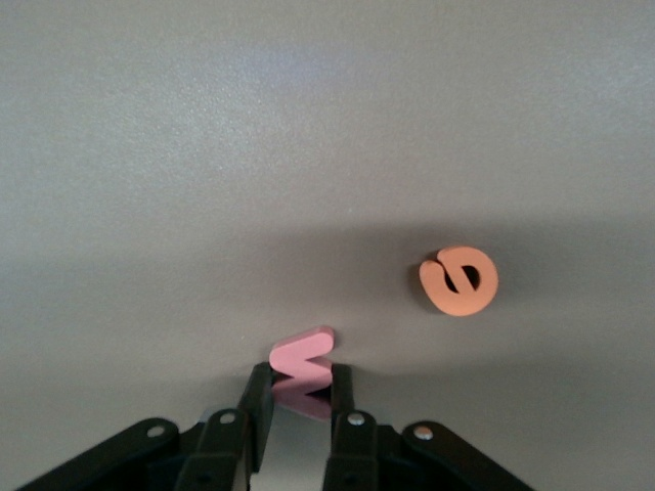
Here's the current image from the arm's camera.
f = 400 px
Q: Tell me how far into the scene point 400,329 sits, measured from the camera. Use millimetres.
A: I'd say 155 mm.
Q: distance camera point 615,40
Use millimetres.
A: 137 mm, roughly.
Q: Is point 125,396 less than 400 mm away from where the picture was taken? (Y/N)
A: Y
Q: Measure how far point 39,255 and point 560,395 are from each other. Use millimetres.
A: Somewhere around 215 mm.
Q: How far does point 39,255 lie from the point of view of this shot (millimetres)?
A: 157 mm.
